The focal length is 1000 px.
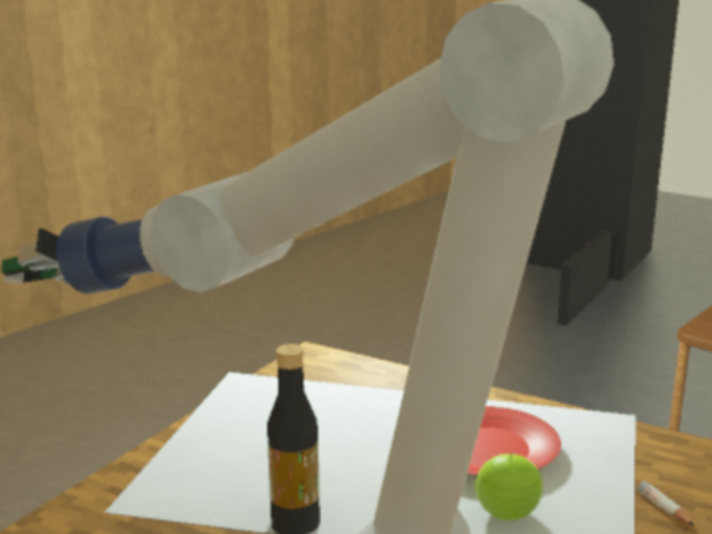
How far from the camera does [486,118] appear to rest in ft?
2.24

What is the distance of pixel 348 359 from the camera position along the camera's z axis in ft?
5.46

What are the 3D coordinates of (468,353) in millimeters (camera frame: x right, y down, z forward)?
(87, 68, 773)

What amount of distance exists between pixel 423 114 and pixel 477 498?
26.38 inches

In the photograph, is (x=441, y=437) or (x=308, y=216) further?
(x=308, y=216)

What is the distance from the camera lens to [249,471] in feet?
4.37

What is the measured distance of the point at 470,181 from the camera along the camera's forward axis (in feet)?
2.37

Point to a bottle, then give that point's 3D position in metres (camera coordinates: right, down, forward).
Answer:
[292,449], at (-0.073, 0.210, 1.150)

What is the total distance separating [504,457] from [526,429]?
208 millimetres

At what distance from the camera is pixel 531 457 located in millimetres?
1340

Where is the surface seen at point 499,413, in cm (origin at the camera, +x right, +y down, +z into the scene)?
(20.9, 21.5, 144.5)

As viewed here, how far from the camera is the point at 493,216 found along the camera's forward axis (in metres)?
0.72

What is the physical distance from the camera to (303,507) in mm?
1179

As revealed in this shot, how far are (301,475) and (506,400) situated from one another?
45.9 cm

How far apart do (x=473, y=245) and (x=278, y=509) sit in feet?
1.87

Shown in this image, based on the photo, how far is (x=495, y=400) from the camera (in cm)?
151.6

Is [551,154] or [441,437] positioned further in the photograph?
[441,437]

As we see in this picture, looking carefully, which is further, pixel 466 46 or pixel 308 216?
pixel 308 216
